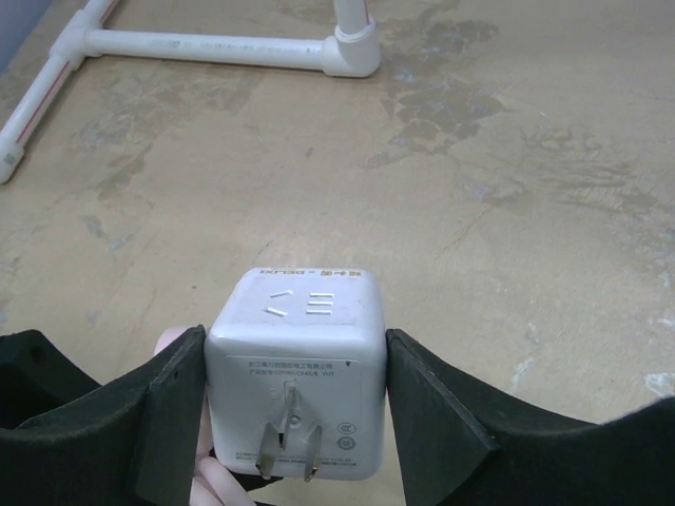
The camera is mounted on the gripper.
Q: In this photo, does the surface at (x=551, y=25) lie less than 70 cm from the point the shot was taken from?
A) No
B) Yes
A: B
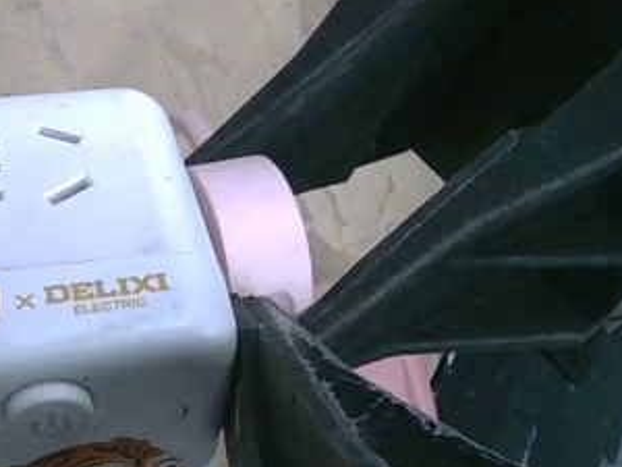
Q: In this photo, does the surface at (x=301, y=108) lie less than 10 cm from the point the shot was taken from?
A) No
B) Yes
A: A
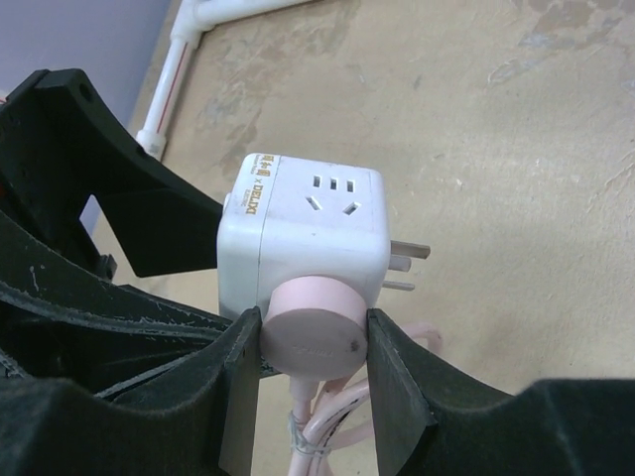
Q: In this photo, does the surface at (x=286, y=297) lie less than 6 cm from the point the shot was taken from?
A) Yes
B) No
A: B
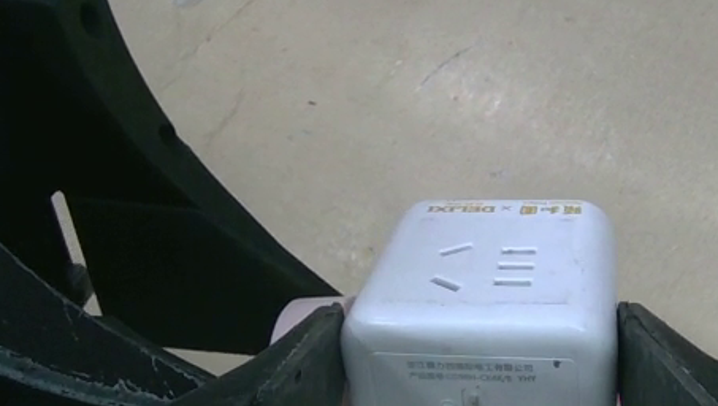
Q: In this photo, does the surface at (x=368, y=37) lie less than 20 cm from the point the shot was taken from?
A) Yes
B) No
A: B
